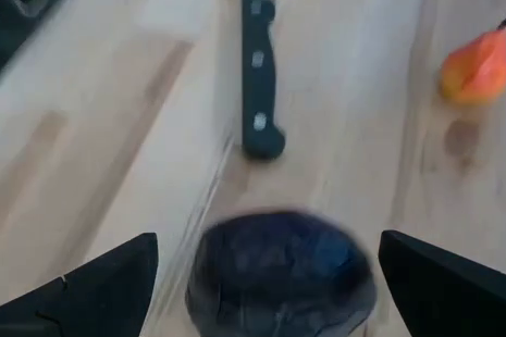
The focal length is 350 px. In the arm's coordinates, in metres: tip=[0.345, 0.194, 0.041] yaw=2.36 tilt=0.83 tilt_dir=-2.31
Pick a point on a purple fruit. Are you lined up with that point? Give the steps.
Purple fruit: at (279, 284)
Where the gripper would land if lowered vertically: (276, 244)
Offset right in the image: about -0.001 m
Offset up in the image: about -0.013 m
Image right, in the arm's axes = (cos(yaw), sin(yaw)) = (cos(2.36), sin(2.36)) = (-0.710, 0.704)
Image up, in the arm's axes = (-sin(yaw), cos(yaw)) = (-0.704, -0.710)
Move = offset right * image right + offset up * image up = -0.001 * (-0.710, 0.704) + (-0.013) * (-0.704, -0.710) = (0.010, 0.009) m
Target = tip + move = (0.345, 0.194) + (0.010, 0.009) = (0.355, 0.203) m
Distance to move = sqrt(0.010^2 + 0.009^2) = 0.013 m
Lined up (within 0.02 m)? 0.013 < 0.02, so yes
